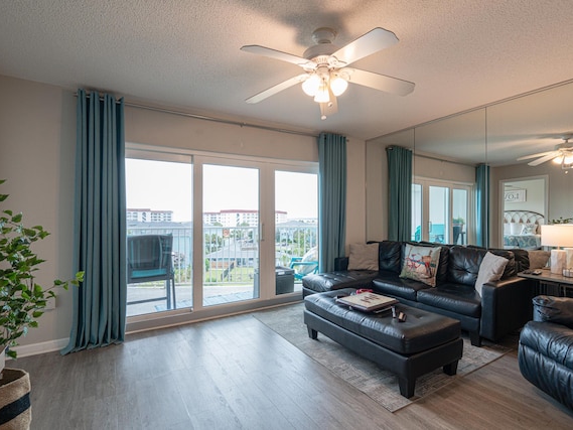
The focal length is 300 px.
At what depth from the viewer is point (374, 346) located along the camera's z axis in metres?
2.26

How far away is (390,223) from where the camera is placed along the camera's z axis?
4.86 meters

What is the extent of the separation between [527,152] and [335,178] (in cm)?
236

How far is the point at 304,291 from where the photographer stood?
13.4 feet

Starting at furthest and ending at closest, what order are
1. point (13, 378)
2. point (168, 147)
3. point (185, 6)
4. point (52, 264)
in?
point (168, 147), point (52, 264), point (185, 6), point (13, 378)

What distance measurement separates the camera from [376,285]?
3848 millimetres

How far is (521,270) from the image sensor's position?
318cm

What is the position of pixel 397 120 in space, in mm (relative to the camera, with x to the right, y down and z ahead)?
(1527, -1301, 4086)

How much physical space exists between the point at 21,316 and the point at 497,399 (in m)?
2.81

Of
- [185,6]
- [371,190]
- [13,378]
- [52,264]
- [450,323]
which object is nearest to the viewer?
[13,378]

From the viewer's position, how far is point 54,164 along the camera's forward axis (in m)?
2.98

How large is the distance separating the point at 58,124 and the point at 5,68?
55 cm

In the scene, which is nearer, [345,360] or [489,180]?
[345,360]

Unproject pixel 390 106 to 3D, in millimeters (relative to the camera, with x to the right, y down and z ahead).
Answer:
(1244, -1300, 3554)

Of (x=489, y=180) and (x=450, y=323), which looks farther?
(x=489, y=180)

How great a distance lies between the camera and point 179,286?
3.71 m

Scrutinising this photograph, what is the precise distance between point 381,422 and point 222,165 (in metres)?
3.19

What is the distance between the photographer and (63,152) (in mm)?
3018

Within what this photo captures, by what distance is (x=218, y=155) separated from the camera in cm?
387

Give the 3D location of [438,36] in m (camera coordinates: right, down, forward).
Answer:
(1.10, -1.29, 2.15)

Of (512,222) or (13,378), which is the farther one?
(512,222)

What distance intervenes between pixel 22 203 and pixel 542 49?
4.63 metres

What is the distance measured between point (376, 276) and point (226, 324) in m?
2.04
